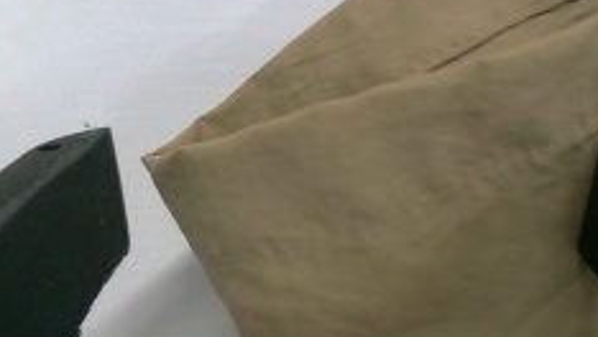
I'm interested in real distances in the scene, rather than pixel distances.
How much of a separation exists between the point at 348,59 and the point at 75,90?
0.284ft

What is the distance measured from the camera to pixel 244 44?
0.548ft

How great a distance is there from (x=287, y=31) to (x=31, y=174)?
10.6 centimetres

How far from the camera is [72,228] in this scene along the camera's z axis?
0.082m

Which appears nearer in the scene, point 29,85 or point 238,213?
point 238,213

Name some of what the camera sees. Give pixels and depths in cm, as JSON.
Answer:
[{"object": "tan cloth", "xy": [463, 274], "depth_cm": 8.2}]

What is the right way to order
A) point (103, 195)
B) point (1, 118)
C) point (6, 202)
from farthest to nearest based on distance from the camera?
point (1, 118) → point (103, 195) → point (6, 202)

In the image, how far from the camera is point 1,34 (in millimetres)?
161

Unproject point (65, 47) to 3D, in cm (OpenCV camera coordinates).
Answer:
(-6.7, -3.4, 16.2)

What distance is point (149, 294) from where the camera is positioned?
13.8cm

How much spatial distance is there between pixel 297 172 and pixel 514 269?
3.8cm

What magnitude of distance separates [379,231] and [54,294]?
1.86 inches

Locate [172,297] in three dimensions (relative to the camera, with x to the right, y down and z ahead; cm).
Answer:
(-3.2, 3.3, 13.9)

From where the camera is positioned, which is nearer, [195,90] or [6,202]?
[6,202]

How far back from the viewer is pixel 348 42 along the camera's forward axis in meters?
0.110

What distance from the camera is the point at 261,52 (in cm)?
16.7

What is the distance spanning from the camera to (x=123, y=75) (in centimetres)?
16.0

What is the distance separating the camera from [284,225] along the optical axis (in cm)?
7.9
